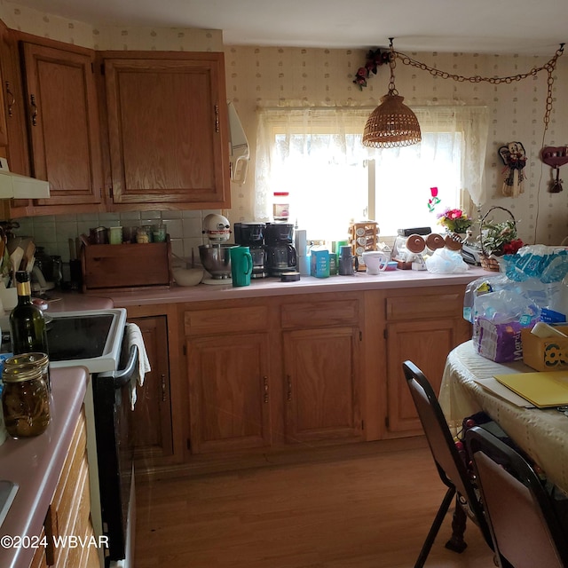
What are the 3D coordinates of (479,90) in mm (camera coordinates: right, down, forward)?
(1221, -1204, 3449)

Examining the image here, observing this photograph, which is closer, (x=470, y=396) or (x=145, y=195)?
(x=470, y=396)

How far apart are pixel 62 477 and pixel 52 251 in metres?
2.01

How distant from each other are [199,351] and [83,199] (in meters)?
0.89

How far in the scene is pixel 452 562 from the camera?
6.60 ft

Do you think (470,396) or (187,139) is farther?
(187,139)

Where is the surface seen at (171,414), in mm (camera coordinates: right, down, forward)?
(-537, 626, 2643)

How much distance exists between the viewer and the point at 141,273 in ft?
8.80

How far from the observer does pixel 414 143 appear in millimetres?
3031

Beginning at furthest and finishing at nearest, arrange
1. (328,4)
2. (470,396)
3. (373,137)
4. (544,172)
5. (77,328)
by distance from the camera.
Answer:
(544,172)
(373,137)
(328,4)
(77,328)
(470,396)

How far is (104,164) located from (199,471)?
157 centimetres

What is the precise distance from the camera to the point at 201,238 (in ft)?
10.1

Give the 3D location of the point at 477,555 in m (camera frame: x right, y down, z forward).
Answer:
(0.71, 1.00, 2.04)

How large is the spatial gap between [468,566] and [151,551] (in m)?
1.18

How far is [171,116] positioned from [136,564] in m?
1.96

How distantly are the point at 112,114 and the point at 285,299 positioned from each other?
120 cm

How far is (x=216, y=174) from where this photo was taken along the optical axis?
276cm

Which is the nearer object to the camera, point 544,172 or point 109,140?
point 109,140

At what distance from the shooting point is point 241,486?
8.56ft

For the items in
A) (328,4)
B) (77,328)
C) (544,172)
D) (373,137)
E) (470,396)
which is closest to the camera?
(470,396)

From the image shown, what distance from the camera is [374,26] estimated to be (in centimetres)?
282

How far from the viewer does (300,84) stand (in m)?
3.23

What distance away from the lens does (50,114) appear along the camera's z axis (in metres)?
2.44
